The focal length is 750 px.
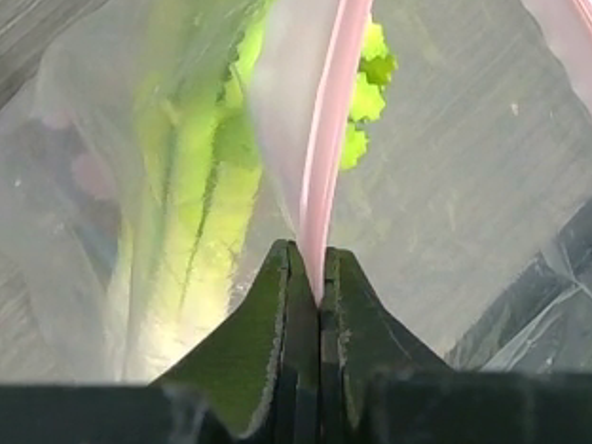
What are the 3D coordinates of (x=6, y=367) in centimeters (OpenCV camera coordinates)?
(-15.2, 7.6, 40.6)

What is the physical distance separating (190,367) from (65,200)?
333mm

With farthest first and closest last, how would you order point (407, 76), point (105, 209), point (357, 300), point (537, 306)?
point (537, 306)
point (407, 76)
point (105, 209)
point (357, 300)

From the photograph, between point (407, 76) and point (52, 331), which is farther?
point (407, 76)

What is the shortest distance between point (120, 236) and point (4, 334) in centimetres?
7.8

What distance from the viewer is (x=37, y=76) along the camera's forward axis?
382 millimetres

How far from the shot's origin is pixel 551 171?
51.4cm

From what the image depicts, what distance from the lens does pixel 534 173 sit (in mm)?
509

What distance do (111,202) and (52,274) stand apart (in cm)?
4.9

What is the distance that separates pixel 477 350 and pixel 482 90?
0.18 meters

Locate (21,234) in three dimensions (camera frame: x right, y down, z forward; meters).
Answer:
(-0.142, 0.006, 0.396)

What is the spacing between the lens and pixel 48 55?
15.04 inches

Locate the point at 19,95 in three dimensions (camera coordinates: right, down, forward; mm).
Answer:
(-140, -65, 381)

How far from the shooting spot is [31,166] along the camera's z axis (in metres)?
0.39

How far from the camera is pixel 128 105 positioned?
402mm

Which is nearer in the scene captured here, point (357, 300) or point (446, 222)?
point (357, 300)

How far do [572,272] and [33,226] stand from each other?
0.37 meters

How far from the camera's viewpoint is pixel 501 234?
50.9cm

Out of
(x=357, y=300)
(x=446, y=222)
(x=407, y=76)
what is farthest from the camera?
(x=446, y=222)

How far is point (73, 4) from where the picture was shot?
381mm

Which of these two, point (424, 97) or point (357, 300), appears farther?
point (424, 97)

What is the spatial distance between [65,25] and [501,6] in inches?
10.75

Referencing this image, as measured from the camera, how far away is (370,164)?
461mm
